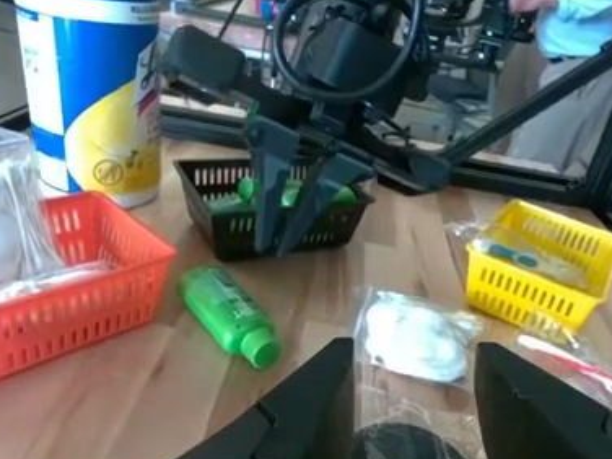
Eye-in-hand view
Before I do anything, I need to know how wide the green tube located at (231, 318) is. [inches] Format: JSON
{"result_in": 1.4}
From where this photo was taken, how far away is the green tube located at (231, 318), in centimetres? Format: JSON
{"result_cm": 34.5}
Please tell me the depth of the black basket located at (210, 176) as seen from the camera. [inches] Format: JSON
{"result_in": 19.4}
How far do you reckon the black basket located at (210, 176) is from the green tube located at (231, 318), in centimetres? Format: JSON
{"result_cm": 20.0}
